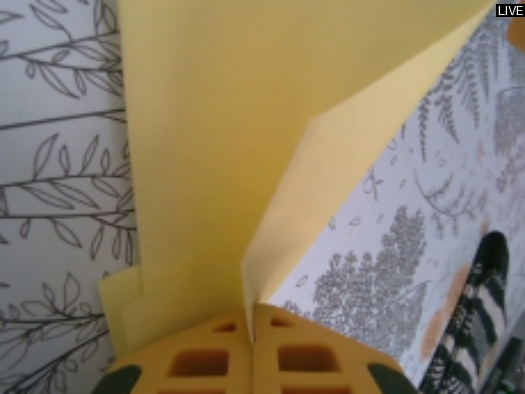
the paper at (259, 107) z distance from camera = 8.2 centimeters
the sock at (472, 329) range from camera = 25.5 centimeters
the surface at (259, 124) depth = 8.2 centimeters
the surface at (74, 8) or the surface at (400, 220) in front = The surface at (74, 8)
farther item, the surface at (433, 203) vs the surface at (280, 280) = The surface at (433, 203)
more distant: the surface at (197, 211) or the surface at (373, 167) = The surface at (373, 167)
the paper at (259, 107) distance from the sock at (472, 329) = 25.0 centimeters
